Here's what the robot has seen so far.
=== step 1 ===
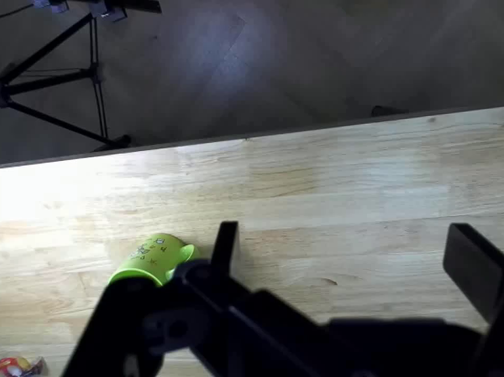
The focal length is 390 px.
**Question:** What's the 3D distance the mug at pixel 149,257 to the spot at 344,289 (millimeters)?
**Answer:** 287 mm.

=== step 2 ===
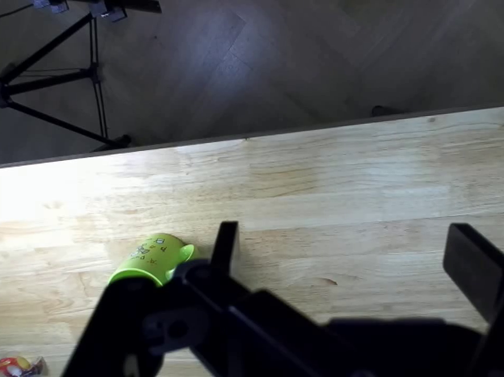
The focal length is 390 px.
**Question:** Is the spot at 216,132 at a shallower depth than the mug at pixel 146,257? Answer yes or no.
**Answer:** No.

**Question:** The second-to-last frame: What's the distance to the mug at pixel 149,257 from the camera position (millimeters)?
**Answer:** 529 mm.

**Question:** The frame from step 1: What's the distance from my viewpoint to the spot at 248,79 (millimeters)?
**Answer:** 1156 mm.

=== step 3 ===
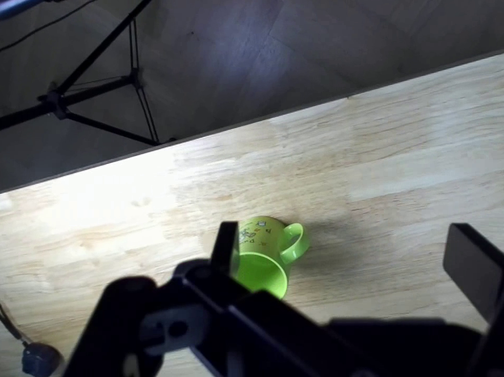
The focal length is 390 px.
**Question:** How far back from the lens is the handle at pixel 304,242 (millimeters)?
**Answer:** 471 mm.

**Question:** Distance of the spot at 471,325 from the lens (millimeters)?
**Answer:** 554 mm.

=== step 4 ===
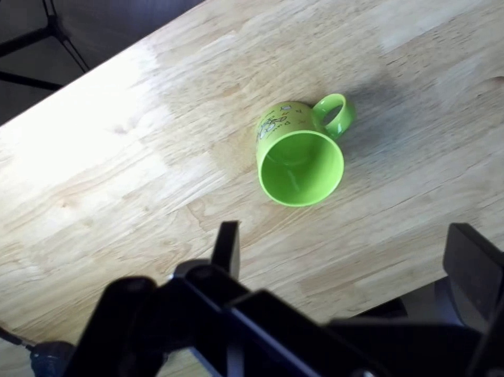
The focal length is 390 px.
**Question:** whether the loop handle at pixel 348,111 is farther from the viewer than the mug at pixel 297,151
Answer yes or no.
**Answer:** No.

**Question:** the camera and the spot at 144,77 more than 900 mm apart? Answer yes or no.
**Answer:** No.

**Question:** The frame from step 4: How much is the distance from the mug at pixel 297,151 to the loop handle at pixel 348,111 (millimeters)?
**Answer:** 104 mm.

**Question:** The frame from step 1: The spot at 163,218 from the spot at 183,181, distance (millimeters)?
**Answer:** 71 mm.

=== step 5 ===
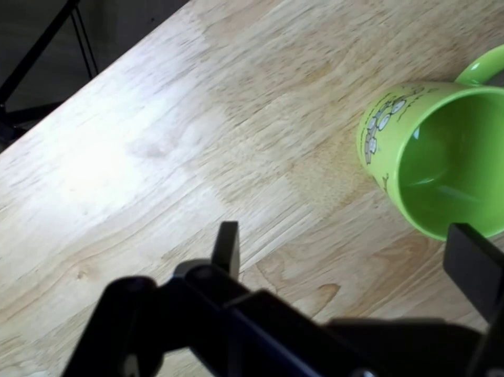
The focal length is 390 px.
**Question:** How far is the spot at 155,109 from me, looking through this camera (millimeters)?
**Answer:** 290 mm.

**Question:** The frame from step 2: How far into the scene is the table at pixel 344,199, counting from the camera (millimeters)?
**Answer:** 515 mm.

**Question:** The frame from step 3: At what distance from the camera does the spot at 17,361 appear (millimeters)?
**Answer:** 777 mm.

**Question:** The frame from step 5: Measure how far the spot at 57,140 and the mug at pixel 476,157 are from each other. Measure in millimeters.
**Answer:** 303 mm.

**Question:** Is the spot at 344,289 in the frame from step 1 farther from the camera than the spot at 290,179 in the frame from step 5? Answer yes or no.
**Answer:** Yes.

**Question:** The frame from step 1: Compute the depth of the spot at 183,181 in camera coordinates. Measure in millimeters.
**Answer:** 549 mm.

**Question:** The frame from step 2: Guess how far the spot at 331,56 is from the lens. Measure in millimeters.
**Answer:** 1086 mm.

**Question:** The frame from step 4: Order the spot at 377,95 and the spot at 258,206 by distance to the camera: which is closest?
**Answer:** The spot at 377,95.

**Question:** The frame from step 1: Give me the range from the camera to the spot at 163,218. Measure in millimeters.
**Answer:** 579 mm.

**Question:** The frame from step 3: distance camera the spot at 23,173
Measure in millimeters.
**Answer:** 1479 mm.

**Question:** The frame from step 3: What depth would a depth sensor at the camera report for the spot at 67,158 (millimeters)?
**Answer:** 1416 mm.

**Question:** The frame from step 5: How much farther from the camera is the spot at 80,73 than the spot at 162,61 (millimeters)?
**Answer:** 684 mm.

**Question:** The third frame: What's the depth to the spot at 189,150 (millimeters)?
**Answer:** 522 mm.

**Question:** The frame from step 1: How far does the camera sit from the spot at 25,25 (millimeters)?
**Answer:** 1232 mm.

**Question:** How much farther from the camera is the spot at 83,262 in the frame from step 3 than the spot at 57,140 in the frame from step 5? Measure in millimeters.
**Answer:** 337 mm.

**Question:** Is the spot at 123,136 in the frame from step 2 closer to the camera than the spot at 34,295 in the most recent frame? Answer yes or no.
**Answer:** No.

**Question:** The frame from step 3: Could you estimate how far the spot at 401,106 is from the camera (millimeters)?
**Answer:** 449 mm.

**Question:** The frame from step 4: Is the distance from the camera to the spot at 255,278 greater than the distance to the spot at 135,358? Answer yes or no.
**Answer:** Yes.

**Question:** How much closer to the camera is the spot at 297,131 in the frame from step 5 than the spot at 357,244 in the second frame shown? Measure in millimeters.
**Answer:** 247 mm.

